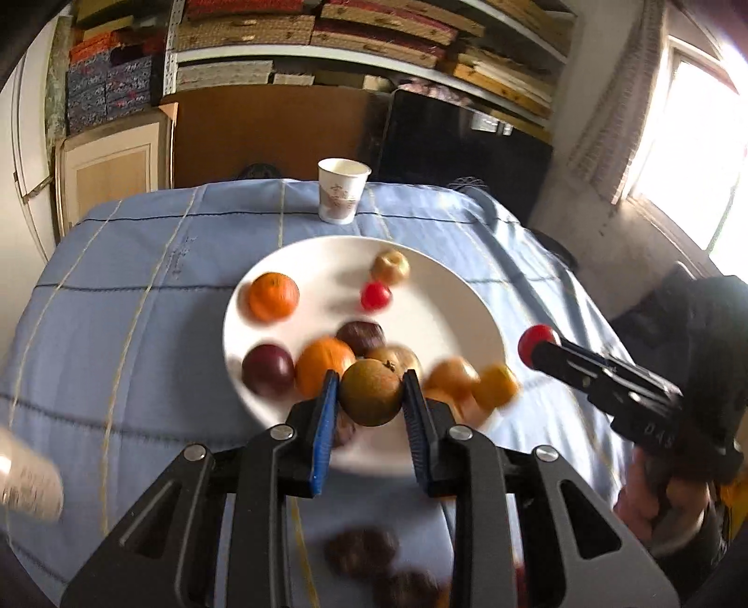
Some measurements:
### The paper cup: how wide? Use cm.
approximately 6.1 cm

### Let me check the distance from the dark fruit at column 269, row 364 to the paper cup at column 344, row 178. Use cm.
approximately 27.1 cm

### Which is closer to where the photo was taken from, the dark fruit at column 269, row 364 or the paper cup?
the dark fruit

